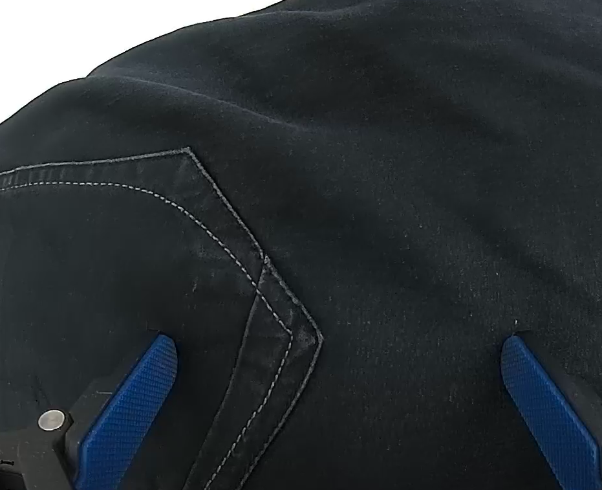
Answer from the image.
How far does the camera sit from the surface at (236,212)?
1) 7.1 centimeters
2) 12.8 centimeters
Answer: 2)
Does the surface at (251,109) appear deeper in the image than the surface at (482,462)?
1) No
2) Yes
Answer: 2)
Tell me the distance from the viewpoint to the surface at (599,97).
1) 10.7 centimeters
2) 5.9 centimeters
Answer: 1)
